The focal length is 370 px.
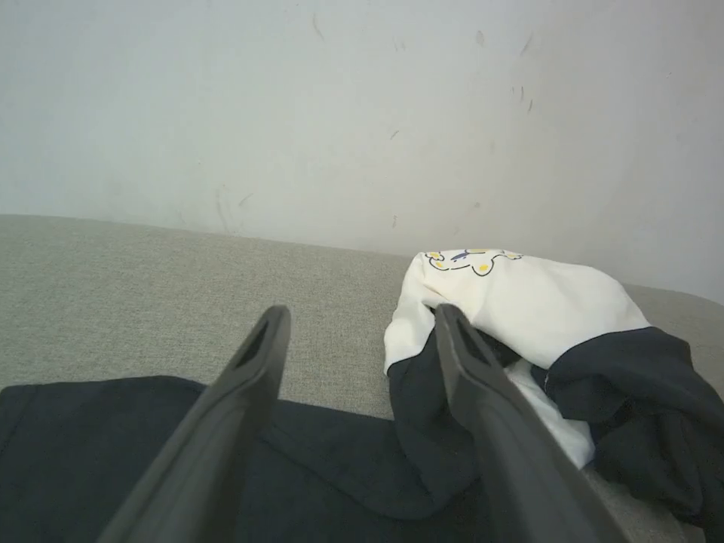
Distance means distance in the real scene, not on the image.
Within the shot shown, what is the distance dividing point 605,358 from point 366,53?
0.430m

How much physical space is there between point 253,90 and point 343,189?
0.175 meters

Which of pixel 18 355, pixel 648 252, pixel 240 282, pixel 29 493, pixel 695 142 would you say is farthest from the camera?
pixel 648 252

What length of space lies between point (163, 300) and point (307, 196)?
0.972 ft

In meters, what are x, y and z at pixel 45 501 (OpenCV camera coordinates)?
(-0.140, 0.102, 0.164)

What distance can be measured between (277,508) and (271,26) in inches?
19.16

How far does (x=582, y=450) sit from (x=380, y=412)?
0.124 m

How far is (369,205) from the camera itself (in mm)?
563

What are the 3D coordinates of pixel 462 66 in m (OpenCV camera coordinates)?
(0.130, -0.266, 0.468)

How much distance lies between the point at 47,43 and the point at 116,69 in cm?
8.1

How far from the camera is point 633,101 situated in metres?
0.496

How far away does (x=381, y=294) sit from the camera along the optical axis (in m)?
0.353

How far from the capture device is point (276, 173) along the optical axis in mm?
530

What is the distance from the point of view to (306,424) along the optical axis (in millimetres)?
213

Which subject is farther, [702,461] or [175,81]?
[175,81]

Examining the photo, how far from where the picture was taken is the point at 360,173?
0.535 meters

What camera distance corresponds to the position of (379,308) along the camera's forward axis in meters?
0.330

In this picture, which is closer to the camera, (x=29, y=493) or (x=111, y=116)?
(x=29, y=493)

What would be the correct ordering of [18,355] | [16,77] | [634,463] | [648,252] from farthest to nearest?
[648,252]
[16,77]
[18,355]
[634,463]

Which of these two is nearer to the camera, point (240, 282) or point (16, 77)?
point (240, 282)

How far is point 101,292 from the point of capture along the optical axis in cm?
29.5

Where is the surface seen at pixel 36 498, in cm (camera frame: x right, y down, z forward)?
(-14.5, 10.1, 16.4)

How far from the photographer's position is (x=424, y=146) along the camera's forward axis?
519mm
